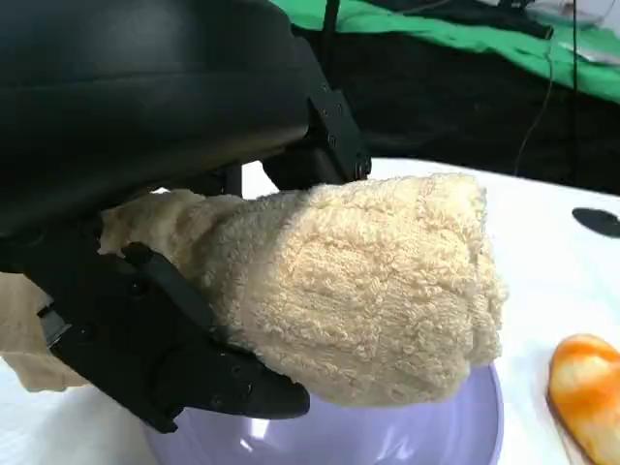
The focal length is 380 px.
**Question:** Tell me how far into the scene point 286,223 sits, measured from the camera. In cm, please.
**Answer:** 9.3 cm

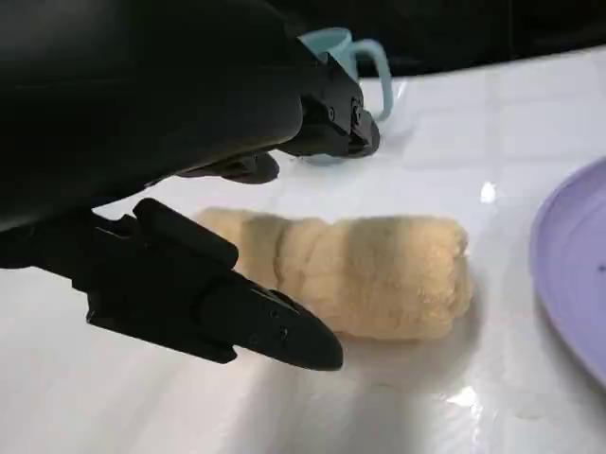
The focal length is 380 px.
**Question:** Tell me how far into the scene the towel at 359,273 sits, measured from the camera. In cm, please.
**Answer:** 17.5 cm

